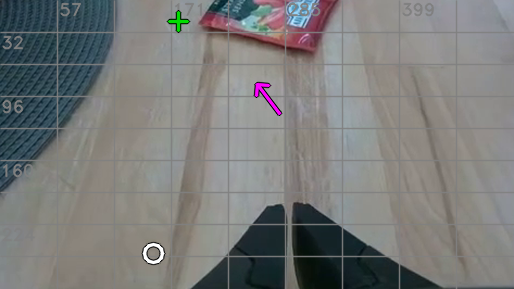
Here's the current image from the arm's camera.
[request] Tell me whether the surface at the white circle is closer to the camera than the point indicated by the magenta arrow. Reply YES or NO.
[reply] YES.
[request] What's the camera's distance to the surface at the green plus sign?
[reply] 0.229 meters.
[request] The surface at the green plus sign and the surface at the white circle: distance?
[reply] 0.151 meters.
